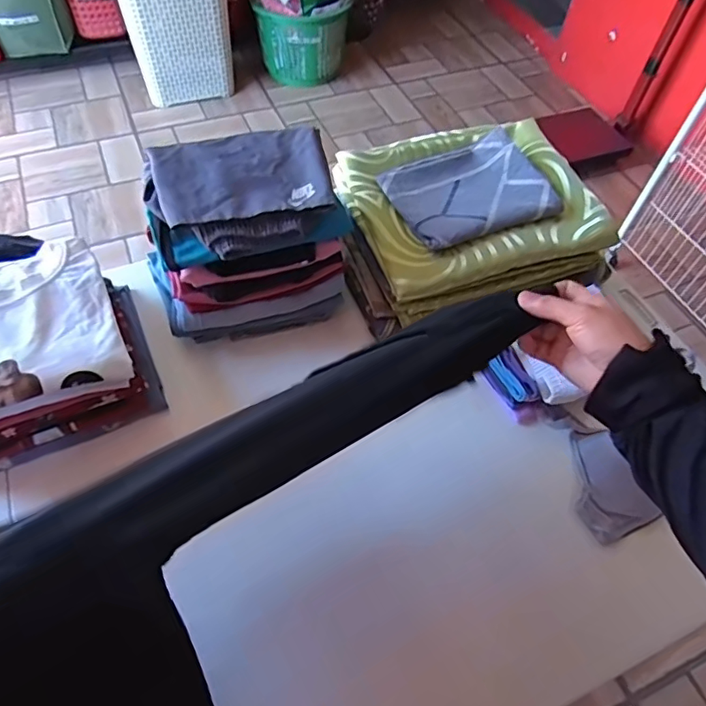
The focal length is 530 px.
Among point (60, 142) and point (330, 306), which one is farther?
point (60, 142)

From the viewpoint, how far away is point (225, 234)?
0.60m

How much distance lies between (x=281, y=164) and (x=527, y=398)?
0.42 metres

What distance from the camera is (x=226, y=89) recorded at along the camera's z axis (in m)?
2.37

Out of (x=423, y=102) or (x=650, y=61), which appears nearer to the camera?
(x=650, y=61)

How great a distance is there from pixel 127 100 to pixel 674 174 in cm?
217.9

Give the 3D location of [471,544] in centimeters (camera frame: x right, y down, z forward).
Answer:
(18.5, 29.8, 83.0)

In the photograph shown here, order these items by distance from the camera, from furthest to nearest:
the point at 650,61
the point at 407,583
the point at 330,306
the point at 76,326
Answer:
1. the point at 650,61
2. the point at 407,583
3. the point at 330,306
4. the point at 76,326

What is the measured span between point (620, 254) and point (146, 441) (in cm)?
172.2

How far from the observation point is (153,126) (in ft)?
7.44

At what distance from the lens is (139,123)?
7.468 feet

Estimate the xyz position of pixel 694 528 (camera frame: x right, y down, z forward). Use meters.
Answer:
(0.227, 0.117, 0.354)

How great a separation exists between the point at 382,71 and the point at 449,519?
2.33m

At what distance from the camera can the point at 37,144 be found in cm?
213.4

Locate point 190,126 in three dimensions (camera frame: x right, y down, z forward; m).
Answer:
(-0.701, -0.978, 2.301)

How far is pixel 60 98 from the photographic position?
2.29 metres

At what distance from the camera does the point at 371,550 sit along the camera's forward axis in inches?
33.72

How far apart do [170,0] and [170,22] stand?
7.8 cm

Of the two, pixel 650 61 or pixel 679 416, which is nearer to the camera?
pixel 679 416

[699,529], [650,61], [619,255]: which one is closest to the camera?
[699,529]

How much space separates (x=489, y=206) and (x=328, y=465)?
1.566 ft

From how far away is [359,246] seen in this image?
2.617ft

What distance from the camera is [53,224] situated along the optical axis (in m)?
1.91
